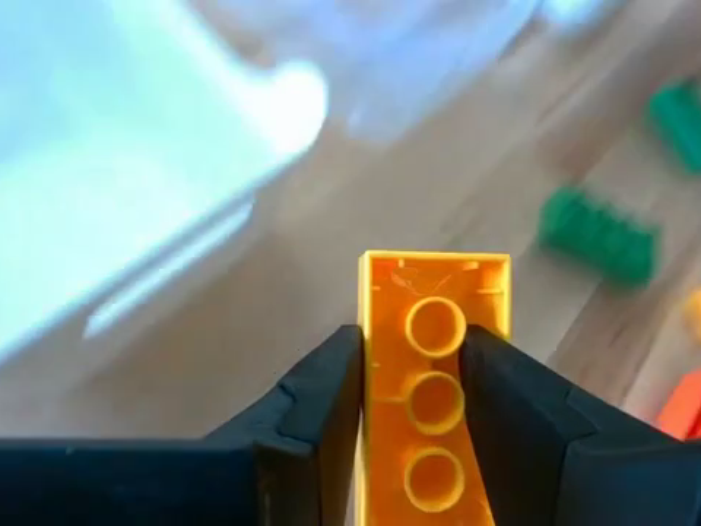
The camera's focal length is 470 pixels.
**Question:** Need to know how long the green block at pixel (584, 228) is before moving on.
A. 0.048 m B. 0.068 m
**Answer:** B.

